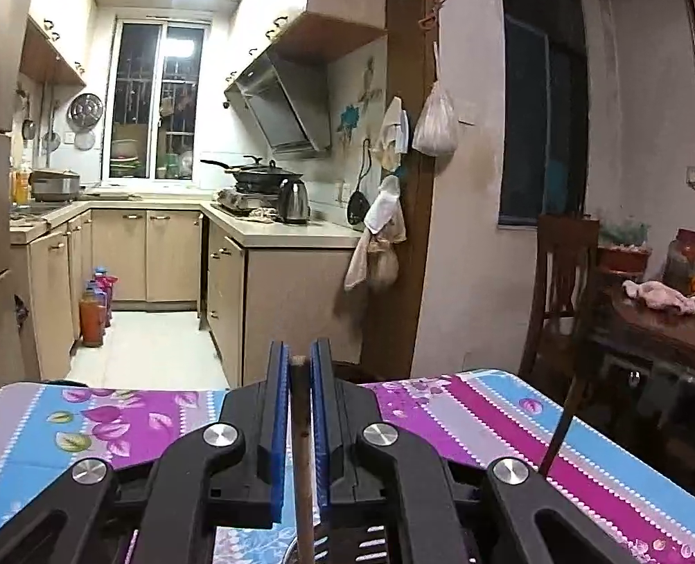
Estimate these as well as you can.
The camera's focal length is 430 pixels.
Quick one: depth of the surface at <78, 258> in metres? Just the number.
2.07
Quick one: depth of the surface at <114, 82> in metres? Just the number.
2.70
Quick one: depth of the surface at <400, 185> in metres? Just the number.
1.51
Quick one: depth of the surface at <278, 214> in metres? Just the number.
1.97
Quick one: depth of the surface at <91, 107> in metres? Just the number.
2.59
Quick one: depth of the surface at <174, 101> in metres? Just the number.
3.00
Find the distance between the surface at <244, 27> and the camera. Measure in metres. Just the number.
2.32
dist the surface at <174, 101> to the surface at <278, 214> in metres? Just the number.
1.84
